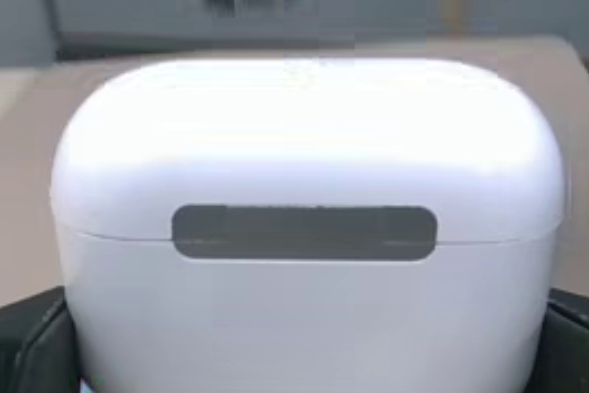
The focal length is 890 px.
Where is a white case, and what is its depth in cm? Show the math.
Location: (309, 244)
Endpoints: (61, 254), (552, 254)
Span in the image = 552 - 61 = 491 px
Physical span ~ 4.7 cm
Distance from the camera = focal length * physical span / span in the image = 890 * 4.7 / 491 = 8.5 cm
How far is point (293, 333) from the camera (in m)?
0.086
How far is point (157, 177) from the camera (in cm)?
8.0
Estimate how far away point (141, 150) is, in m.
0.080
